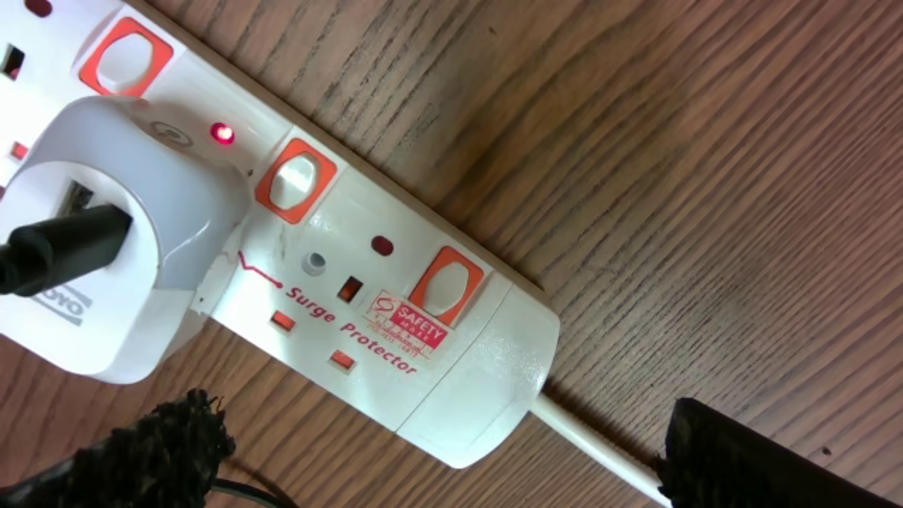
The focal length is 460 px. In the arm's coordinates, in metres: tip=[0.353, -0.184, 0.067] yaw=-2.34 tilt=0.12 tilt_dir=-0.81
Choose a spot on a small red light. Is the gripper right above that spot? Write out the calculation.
Small red light: at (220, 131)
Going straight down, the gripper lands at: (447, 319)
Offset right in the picture ≈ -0.063 m
Offset up in the picture ≈ 0.055 m
Picture right, in the arm's axes = (cos(yaw), sin(yaw)) = (cos(-2.34), sin(-2.34)) = (-0.696, -0.718)
Picture up, in the arm's axes = (-sin(yaw), cos(yaw)) = (0.718, -0.696)
Move = offset right * picture right + offset up * picture up = -0.063 * (-0.696, -0.718) + 0.055 * (0.718, -0.696) = (0.083, 0.007) m
Goal = tip + move = (0.353, -0.184) + (0.083, 0.007) = (0.436, -0.177) m
Distance to move = sqrt(0.083^2 + 0.007^2) = 0.083 m
Lined up (within 0.02 m)? 0.083 >= 0.02, so no
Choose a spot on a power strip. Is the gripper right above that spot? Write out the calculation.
Power strip: at (371, 297)
Going straight down, the gripper lands at: (447, 319)
Offset right in the picture ≈ -0.023 m
Offset up in the picture ≈ 0.007 m
Picture right, in the arm's axes = (cos(yaw), sin(yaw)) = (cos(-2.34), sin(-2.34)) = (-0.696, -0.718)
Picture up, in the arm's axes = (-sin(yaw), cos(yaw)) = (0.718, -0.696)
Move = offset right * picture right + offset up * picture up = -0.023 * (-0.696, -0.718) + 0.007 * (0.718, -0.696) = (0.021, 0.012) m
Goal = tip + move = (0.353, -0.184) + (0.021, 0.012) = (0.374, -0.172) m
Distance to move = sqrt(0.021^2 + 0.012^2) = 0.024 m
Lined up (within 0.02 m)? 0.024 >= 0.02, so no
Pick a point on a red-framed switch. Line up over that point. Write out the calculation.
Red-framed switch: at (299, 175)
Going straight down, the gripper lands at: (447, 319)
Offset right in the picture ≈ -0.043 m
Offset up in the picture ≈ 0.043 m
Picture right, in the arm's axes = (cos(yaw), sin(yaw)) = (cos(-2.34), sin(-2.34)) = (-0.696, -0.718)
Picture up, in the arm's axes = (-sin(yaw), cos(yaw)) = (0.718, -0.696)
Move = offset right * picture right + offset up * picture up = -0.043 * (-0.696, -0.718) + 0.043 * (0.718, -0.696) = (0.061, 0.001) m
Goal = tip + move = (0.353, -0.184) + (0.061, 0.001) = (0.414, -0.183) m
Distance to move = sqrt(0.061^2 + 0.001^2) = 0.061 m
Lined up to begin with (within 0.02 m)? 0.061 >= 0.02, so no
